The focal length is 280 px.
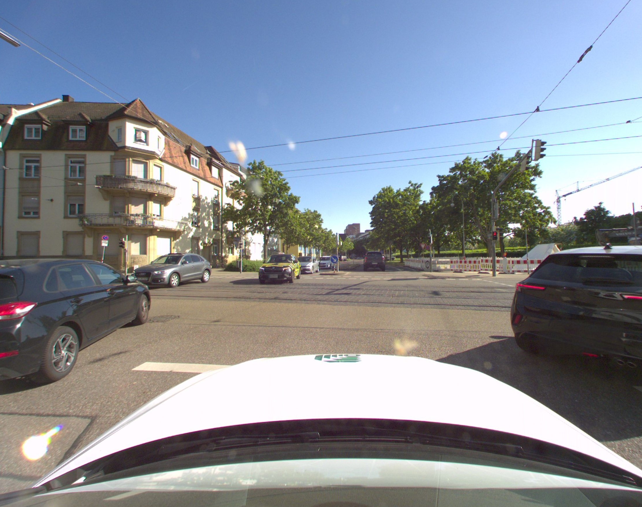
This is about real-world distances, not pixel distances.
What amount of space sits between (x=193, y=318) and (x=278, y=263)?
328 inches

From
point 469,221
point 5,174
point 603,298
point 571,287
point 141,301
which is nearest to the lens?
point 603,298

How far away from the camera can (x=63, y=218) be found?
85.0ft

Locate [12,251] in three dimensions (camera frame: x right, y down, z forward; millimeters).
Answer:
(-26916, -157, 25872)

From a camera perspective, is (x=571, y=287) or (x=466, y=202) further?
(x=466, y=202)

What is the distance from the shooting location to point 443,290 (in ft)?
34.7

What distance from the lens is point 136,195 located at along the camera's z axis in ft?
87.1

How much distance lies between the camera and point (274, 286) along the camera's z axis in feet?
42.0

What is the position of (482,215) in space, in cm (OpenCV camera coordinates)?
(1934, -450, 3271)

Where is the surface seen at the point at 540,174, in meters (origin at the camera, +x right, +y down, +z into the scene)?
(26.11, -9.32, 32.16)

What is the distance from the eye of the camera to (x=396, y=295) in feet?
30.7

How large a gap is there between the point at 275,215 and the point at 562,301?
36.5 meters

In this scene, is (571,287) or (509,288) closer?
(571,287)

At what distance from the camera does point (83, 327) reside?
4.09m

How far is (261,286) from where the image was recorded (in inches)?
523

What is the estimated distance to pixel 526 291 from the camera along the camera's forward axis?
3.52 metres

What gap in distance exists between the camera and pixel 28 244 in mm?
26086

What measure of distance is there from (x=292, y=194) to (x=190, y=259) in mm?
22282

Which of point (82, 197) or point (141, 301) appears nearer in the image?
point (141, 301)

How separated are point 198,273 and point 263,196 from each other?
789 inches

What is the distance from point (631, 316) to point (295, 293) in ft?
29.0

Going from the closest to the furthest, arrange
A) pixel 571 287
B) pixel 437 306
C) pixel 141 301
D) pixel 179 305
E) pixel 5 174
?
pixel 571 287 < pixel 141 301 < pixel 437 306 < pixel 179 305 < pixel 5 174

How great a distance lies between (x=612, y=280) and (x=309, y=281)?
13.5 metres
